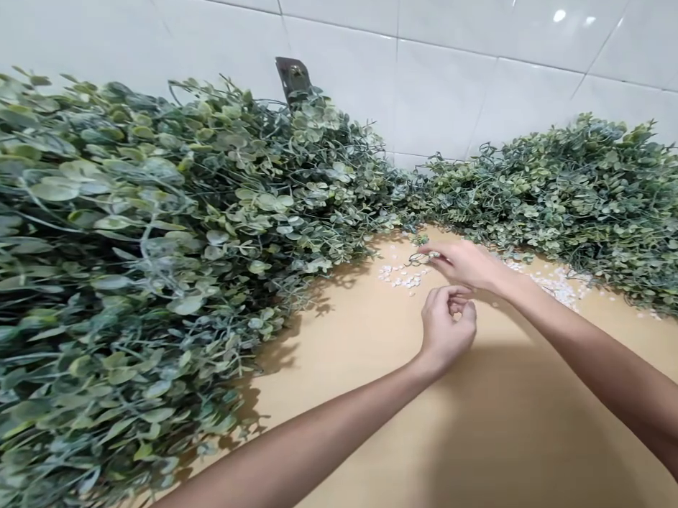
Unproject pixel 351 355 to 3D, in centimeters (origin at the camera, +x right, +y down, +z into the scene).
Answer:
(1.7, 17.1, 31.6)

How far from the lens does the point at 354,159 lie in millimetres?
385

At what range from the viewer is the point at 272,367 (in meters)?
0.33

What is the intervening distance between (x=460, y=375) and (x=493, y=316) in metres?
0.12

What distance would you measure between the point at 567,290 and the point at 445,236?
0.890 feet

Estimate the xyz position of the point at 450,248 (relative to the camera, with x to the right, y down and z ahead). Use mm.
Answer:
(133, -9, 267)

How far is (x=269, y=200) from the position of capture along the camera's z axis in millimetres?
284

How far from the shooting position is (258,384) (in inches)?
12.57

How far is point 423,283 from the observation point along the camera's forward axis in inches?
14.51

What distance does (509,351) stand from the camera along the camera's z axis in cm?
25.4

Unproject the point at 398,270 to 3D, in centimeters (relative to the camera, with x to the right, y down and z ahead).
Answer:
(9.7, 3.7, 39.8)

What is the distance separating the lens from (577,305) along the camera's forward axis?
0.28m

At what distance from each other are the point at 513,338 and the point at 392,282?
213 millimetres

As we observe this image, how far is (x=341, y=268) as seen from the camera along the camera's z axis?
42.4 cm

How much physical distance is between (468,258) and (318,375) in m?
0.25

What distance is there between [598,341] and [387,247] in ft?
1.16

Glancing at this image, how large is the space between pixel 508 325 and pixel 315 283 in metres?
0.31

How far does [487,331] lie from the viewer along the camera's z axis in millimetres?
286
